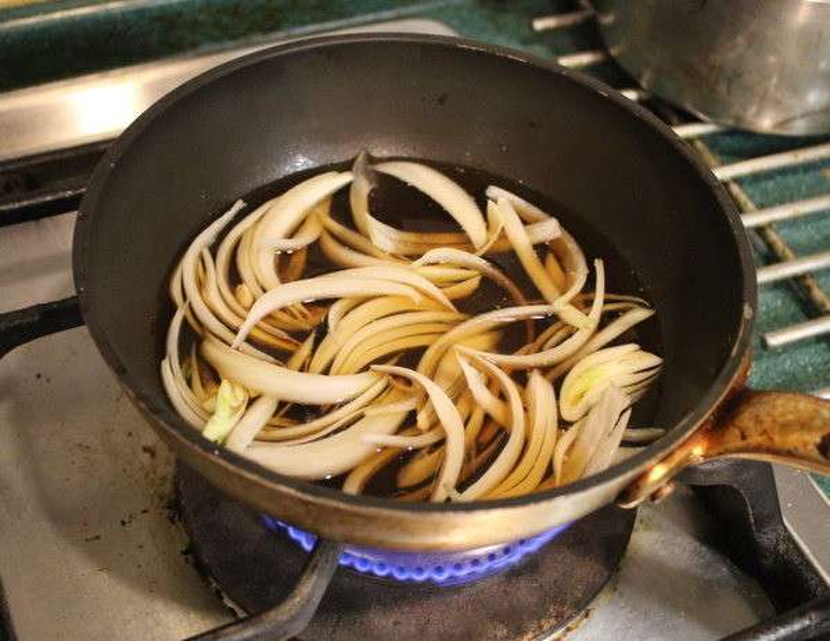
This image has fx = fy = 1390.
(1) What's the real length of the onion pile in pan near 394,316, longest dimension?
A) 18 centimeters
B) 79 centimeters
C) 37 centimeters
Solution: A) 18 centimeters
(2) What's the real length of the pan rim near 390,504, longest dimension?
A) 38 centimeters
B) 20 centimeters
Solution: B) 20 centimeters
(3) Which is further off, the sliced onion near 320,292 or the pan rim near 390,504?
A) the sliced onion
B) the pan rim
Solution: A) the sliced onion
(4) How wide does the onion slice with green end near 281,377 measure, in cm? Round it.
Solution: 1 centimeter
